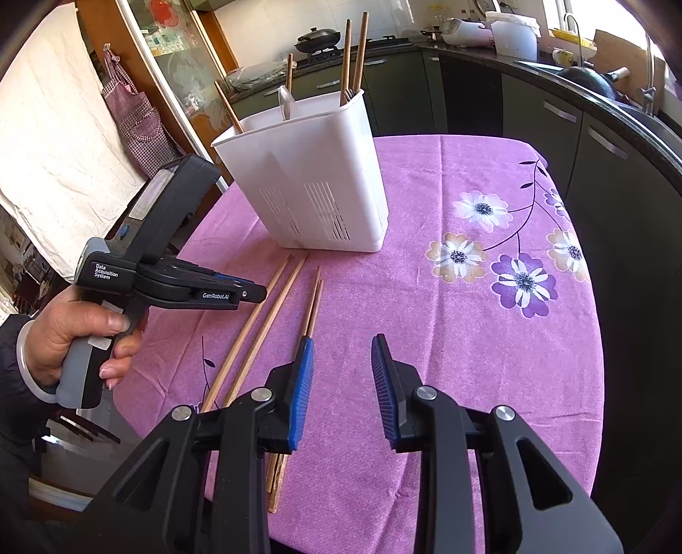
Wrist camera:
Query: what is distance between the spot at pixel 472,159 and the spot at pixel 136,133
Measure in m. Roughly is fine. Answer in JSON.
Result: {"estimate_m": 1.38}
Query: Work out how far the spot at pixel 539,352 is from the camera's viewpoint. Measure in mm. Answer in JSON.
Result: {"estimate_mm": 166}
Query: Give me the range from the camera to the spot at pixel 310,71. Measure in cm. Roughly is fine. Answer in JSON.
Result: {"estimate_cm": 125}
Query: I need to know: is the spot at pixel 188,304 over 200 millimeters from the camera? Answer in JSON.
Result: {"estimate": false}
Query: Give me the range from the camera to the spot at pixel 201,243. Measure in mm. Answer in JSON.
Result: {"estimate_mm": 401}
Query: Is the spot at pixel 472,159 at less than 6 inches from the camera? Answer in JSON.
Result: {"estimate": false}
